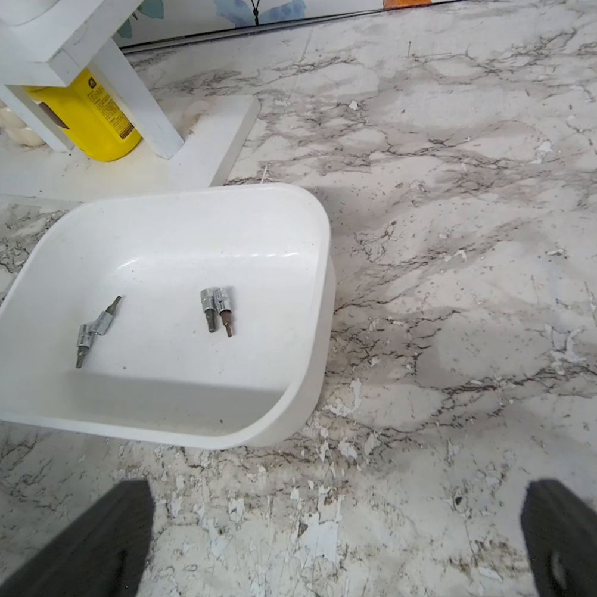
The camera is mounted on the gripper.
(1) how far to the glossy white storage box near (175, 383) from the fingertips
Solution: 232 mm.
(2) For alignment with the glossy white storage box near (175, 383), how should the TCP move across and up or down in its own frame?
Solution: Left: 114 mm / down: 110 mm.
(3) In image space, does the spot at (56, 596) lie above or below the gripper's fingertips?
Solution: Below.
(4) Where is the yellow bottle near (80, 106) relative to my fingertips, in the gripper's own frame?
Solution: Left: 229 mm / up: 56 mm / forward: 328 mm.
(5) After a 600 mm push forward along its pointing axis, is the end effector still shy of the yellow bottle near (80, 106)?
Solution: No.
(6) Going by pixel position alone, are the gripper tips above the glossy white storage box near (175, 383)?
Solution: No.
